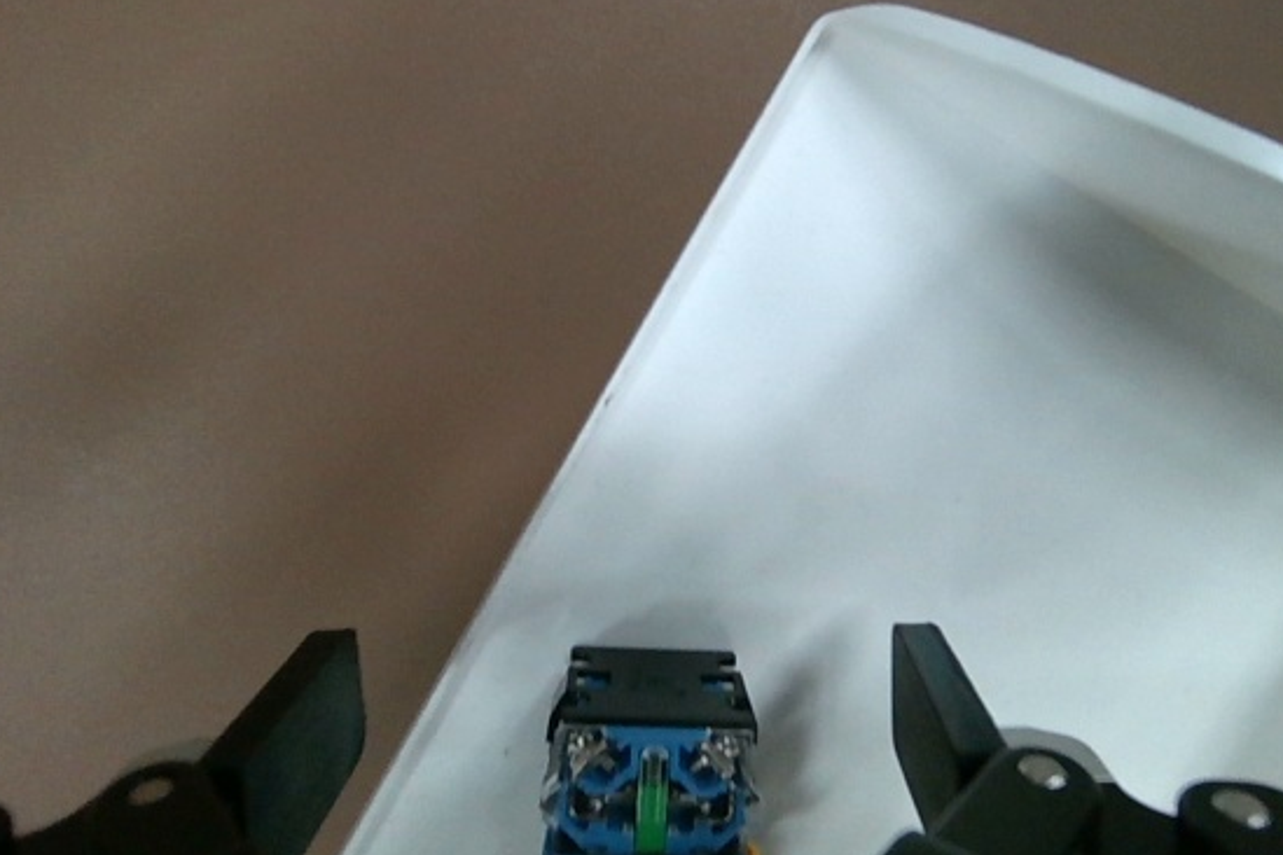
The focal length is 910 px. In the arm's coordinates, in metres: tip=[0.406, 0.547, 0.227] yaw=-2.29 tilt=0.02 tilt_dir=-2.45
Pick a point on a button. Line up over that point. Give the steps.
Button: pixel (650, 781)
Where the gripper would land: (626, 641)
Error right in the picture ≈ 0.004 m
Error up in the picture ≈ -0.014 m
Picture right, in the arm's axes = (cos(yaw), sin(yaw)) = (cos(-2.29), sin(-2.29)) = (-0.659, -0.752)
Picture up, in the arm's axes = (-sin(yaw), cos(yaw)) = (0.752, -0.659)
Move = error right × picture right + error up × picture up = 0.004 × (-0.659, -0.752) + (-0.014) × (0.752, -0.659) = (-0.013, 0.006) m
Goal = tip + move = (0.406, 0.547) + (-0.013, 0.006) = (0.393, 0.553) m
Length of the move = √((-0.013)² + 0.006²) = 0.014 m
Already lined up (within 0.02 m)? 0.014 < 0.02, so yes
